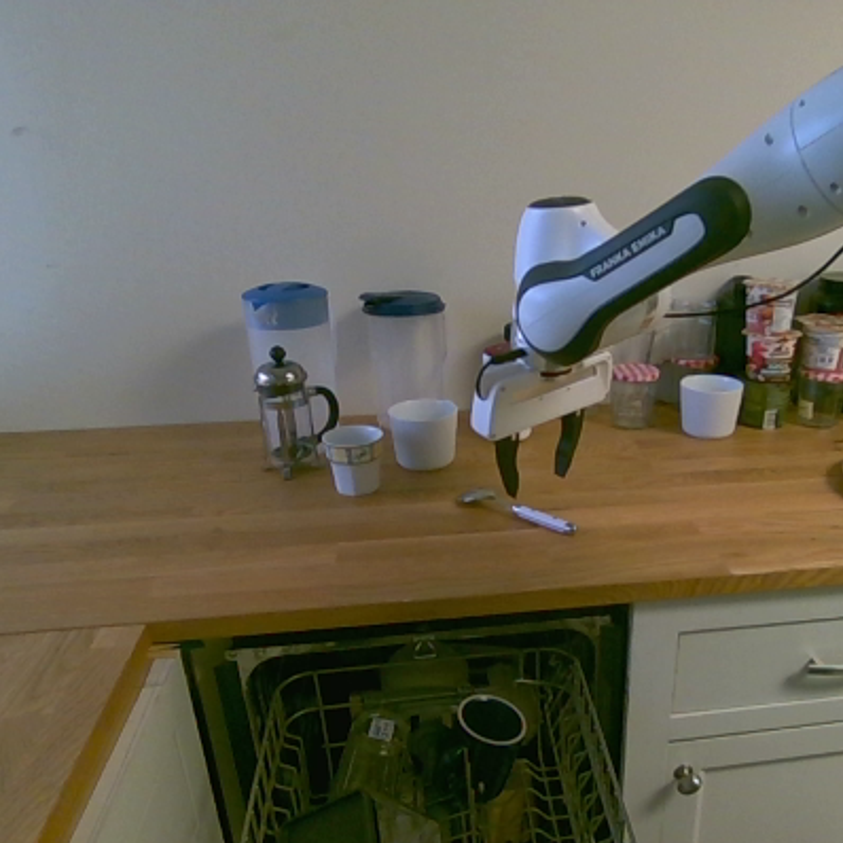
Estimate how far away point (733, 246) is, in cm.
69.6
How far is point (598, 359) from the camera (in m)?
1.006
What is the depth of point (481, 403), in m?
0.944
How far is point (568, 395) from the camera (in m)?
1.014
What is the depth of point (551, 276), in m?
0.784
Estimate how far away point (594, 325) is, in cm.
77.7
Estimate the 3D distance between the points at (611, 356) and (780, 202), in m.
0.370
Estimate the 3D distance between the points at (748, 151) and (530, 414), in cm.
39.2
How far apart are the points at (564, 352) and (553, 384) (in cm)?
18.8
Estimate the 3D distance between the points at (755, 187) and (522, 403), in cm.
37.2
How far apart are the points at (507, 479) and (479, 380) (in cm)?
15.5
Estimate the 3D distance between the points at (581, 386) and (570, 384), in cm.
1.8
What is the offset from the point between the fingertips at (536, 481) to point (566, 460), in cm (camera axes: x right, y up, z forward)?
3.8, 2.7, 0.5
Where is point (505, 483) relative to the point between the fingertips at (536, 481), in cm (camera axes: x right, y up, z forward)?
-3.9, -0.4, -3.2
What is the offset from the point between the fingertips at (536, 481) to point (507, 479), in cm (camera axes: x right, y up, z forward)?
-3.7, 0.1, -4.1
